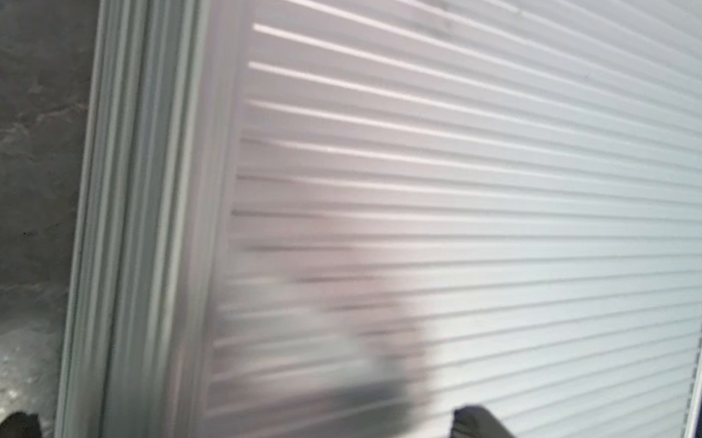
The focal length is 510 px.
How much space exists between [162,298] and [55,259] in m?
0.057

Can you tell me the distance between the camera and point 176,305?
0.239 feet

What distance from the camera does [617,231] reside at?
14.7 cm

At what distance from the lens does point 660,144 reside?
0.154 metres

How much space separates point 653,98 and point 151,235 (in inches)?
5.25

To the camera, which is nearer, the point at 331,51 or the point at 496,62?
the point at 331,51

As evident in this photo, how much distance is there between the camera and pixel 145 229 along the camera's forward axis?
0.072 m

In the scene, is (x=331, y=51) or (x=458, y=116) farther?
(x=458, y=116)

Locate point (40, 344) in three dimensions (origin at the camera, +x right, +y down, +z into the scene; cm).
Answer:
(-7.4, 2.8, 11.2)

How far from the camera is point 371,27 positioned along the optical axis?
0.269 ft

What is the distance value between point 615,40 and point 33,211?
141 millimetres

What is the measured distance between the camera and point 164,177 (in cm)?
7.0

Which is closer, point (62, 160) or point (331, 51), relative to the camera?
point (331, 51)

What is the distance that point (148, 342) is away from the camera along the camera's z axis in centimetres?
7.3

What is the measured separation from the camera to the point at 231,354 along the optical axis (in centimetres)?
8.3

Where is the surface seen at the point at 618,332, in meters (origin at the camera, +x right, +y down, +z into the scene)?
(0.067, 0.026, 0.156)

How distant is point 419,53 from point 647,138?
86 mm

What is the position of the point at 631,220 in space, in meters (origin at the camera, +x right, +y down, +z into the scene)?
(0.070, -0.001, 0.151)

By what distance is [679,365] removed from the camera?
0.192 metres

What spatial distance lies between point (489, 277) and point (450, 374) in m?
0.021

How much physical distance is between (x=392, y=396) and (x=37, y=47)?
10.3 cm
